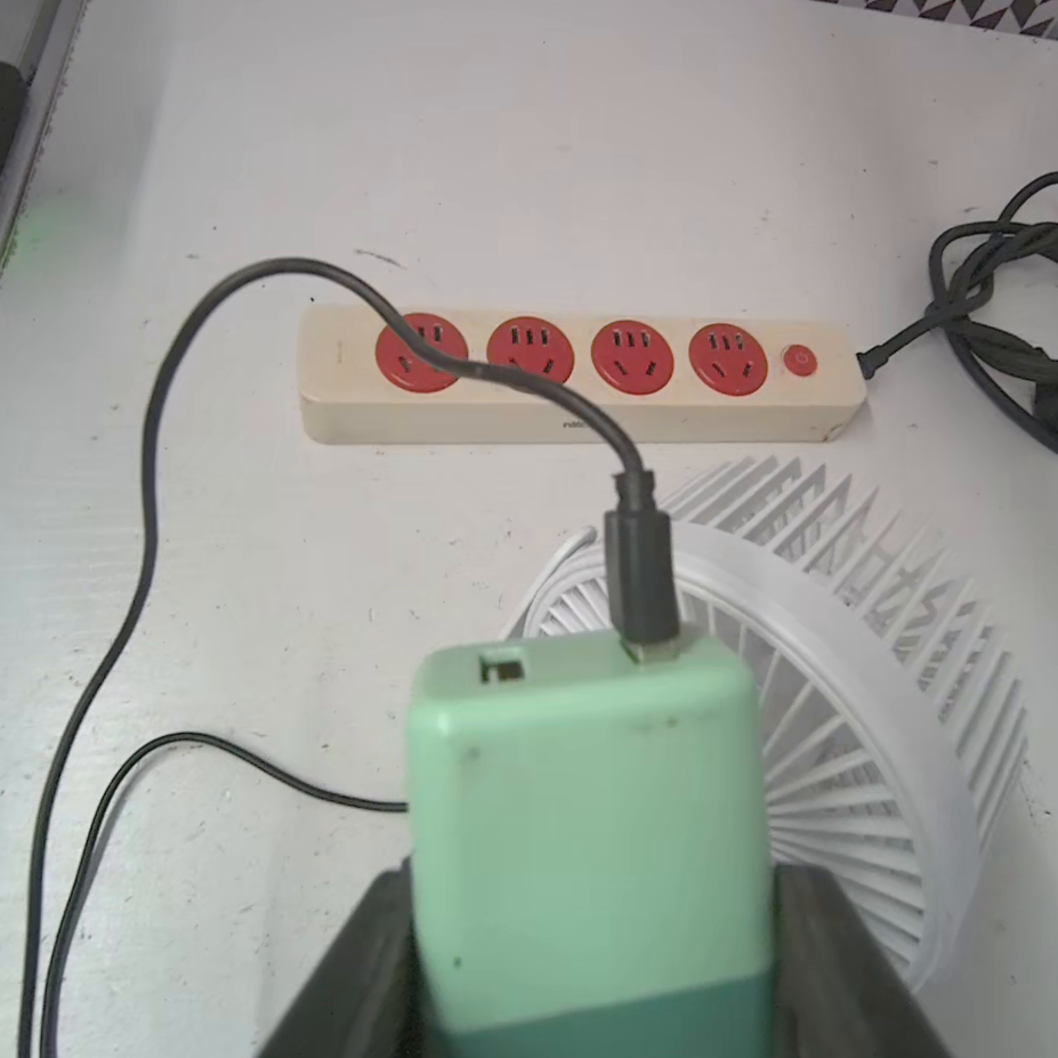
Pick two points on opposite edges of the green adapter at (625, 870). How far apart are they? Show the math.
True size ≈ 3.7 cm
Edges: (412, 878), (771, 865)
Size in pixels = √((771 − 412)² + (878 − 865)²) = 359 px
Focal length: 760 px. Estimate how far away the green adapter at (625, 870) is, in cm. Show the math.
Distance from the camera = focal length × true size / size in pixels = 760 × 3.7 / 359 = 7.8 cm
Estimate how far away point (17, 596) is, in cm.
26.7
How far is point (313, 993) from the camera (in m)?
0.070
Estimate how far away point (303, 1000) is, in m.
0.069
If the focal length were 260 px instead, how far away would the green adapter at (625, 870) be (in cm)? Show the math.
Distance from the camera = focal length × true size / size in pixels = 260 × 3.7 / 359 = 2.7 cm
